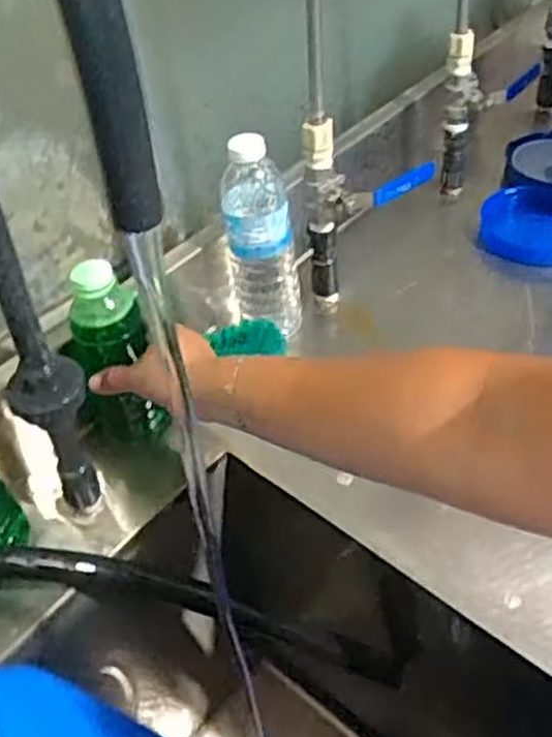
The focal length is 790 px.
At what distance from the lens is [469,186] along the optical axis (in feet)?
3.045

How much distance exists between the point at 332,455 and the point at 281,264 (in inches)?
10.35

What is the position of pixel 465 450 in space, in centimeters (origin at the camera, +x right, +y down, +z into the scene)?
(10.0, 4.1, 42.2)

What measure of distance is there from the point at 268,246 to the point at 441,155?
30.9 cm

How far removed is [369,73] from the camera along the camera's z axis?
925 mm

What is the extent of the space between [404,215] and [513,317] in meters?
0.179

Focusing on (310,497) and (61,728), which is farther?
(310,497)

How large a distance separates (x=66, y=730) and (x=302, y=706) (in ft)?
1.593

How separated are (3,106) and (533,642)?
1.893 ft

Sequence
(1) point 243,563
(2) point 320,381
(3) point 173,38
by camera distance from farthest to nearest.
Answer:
(3) point 173,38, (1) point 243,563, (2) point 320,381

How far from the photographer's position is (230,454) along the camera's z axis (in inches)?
27.07

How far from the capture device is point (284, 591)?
0.844 m

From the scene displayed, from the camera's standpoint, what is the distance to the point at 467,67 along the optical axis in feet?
2.660

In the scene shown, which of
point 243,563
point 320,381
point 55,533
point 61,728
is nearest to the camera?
point 61,728

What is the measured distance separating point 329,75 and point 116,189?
0.678m

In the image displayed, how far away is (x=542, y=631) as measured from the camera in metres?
0.565

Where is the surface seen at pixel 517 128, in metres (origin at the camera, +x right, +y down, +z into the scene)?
(0.323, -0.320, 1.007)

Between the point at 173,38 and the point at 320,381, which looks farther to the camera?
the point at 173,38

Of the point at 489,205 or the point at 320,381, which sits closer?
the point at 320,381

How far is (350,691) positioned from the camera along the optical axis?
2.713 feet

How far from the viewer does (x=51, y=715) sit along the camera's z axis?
44.6 centimetres

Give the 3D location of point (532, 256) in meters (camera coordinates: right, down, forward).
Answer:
(0.276, -0.121, 0.829)

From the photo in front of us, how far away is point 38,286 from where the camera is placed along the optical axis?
792 millimetres
